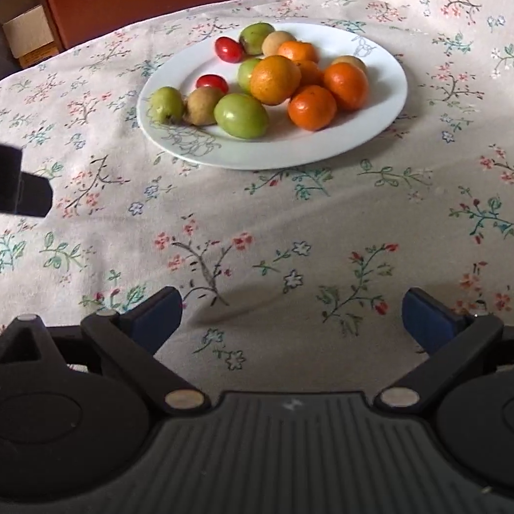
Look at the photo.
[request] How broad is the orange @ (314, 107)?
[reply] Close to 2.7 cm.
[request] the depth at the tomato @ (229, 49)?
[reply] Around 29.3 cm.
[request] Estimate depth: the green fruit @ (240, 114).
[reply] 21.8 cm or so.
